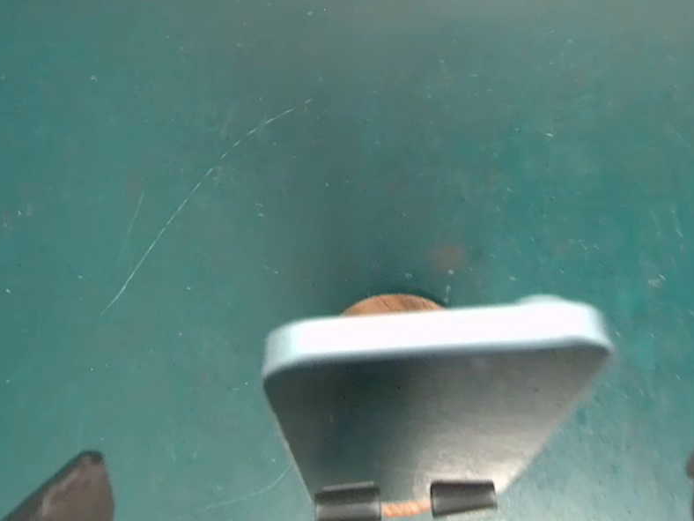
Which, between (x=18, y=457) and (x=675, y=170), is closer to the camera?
(x=675, y=170)

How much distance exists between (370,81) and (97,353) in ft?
0.59

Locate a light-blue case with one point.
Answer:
[432, 398]

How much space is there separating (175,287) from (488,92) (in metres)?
0.18

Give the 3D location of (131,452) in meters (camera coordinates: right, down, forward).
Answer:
(-0.098, 0.080, 0.303)

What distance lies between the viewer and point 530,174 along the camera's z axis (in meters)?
0.29

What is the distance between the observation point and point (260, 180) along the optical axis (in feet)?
0.98

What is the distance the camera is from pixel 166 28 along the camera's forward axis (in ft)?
0.99

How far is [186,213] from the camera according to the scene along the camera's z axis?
0.988 ft

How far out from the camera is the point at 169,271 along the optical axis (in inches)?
11.87

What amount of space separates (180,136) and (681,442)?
28.1cm

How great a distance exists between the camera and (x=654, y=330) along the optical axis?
0.942ft

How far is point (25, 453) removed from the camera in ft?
1.00

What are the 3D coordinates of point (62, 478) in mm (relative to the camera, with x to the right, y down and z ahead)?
(-40, 28, 95)

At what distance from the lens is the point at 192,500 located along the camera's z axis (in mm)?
301

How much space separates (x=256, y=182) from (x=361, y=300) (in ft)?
0.25
